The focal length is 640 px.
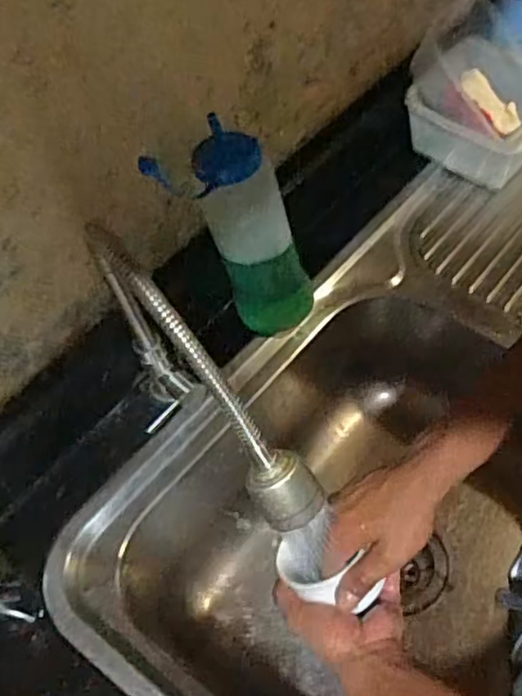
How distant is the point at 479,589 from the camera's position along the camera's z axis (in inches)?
27.73

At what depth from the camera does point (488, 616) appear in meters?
0.689

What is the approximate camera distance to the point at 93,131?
1.875 feet

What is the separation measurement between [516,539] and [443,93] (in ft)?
1.806

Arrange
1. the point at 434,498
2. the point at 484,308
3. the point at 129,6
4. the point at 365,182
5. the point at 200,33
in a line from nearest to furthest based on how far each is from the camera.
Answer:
the point at 434,498
the point at 129,6
the point at 200,33
the point at 484,308
the point at 365,182

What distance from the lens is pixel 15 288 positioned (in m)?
0.583

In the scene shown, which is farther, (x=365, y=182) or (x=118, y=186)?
(x=365, y=182)

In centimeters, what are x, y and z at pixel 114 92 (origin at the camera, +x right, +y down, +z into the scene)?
(-10.7, -20.0, 56.4)

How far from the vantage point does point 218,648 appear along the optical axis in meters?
0.696

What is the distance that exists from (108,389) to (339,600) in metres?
0.330

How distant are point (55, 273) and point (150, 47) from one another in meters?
0.203

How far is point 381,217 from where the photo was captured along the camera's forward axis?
0.796 m

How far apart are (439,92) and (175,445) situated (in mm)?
521

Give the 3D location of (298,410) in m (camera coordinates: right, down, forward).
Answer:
(0.060, 0.088, 0.881)

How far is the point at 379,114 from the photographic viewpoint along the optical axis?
31.57 inches

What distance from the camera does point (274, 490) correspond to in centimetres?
47.1

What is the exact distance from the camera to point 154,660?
1.836 feet

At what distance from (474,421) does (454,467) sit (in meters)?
0.039

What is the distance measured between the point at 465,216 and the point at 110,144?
0.423 m

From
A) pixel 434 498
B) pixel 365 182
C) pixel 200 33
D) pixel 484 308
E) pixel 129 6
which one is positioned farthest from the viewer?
pixel 365 182

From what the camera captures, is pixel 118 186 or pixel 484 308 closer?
pixel 118 186

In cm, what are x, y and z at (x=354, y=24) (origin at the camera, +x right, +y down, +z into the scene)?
(11.2, -35.1, 72.9)
